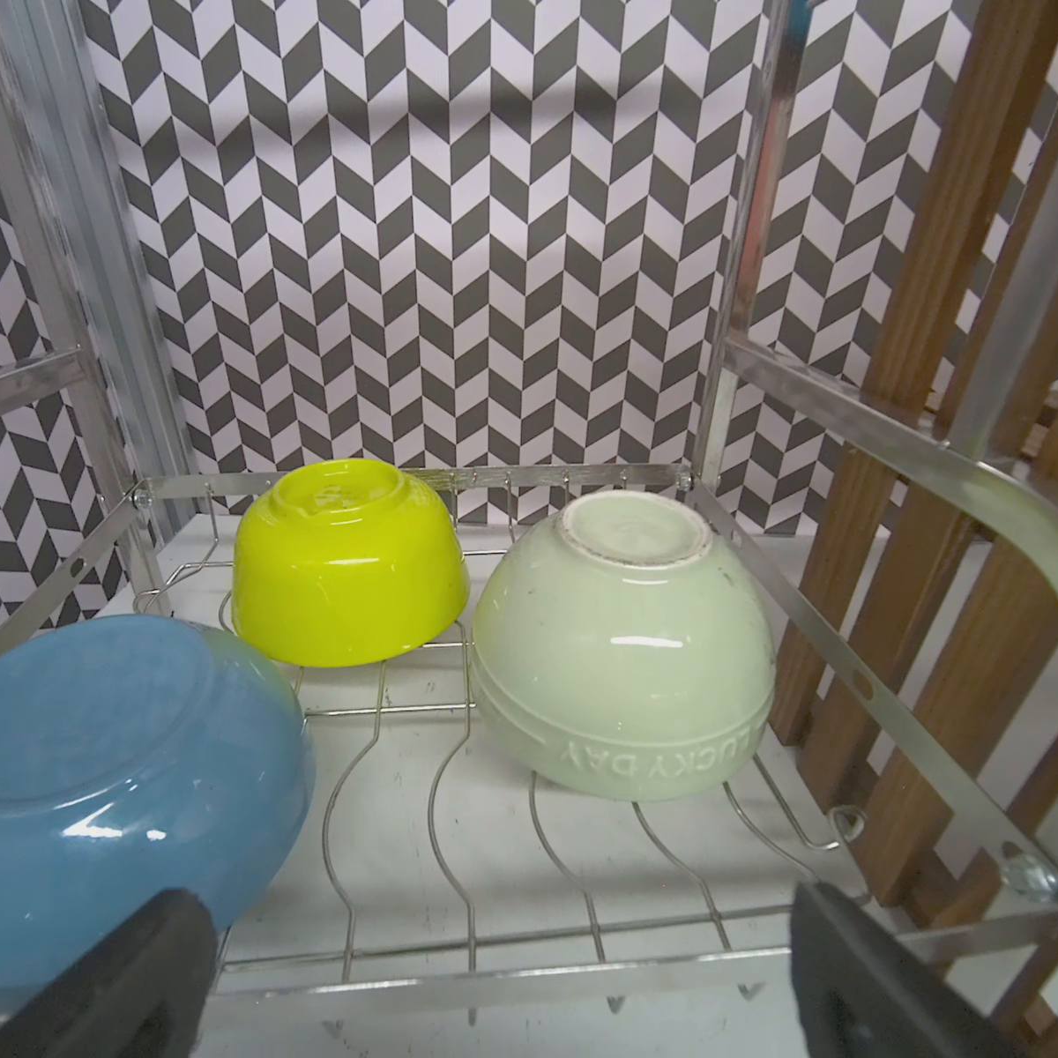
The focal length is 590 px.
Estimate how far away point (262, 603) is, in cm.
28.1
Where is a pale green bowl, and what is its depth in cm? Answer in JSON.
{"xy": [621, 637], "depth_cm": 19.1}
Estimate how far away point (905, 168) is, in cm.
35.2
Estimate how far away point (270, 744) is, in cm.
18.3
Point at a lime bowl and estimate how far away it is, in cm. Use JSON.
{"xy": [350, 563], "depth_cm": 25.4}
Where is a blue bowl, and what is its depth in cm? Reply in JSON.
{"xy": [103, 777], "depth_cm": 15.9}
